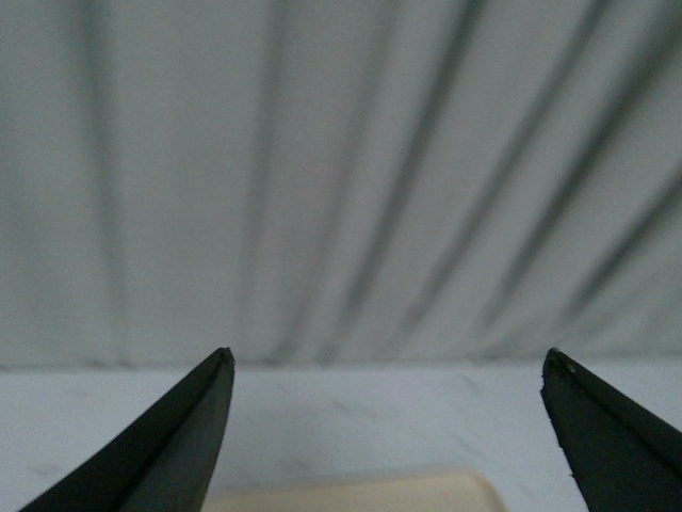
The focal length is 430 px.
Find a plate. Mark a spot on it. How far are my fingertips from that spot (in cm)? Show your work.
Where the fingertips would meet: pixel (378, 351), depth ≈ 10.2 cm
Plate: pixel (426, 494), depth ≈ 40.4 cm
Ahead = object depth - fingertip depth = 40.4 - 10.2 = 30.2 cm
Right of the fingertips ≈ 7.3 cm
Down from the fingertips ≈ 20.1 cm
Distance = √(ahead² + right² + down²) = √(30.2² + 7.3² + 20.1²) = 37.0 cm
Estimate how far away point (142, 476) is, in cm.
6.3
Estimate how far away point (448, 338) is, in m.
0.495
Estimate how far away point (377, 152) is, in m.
0.331
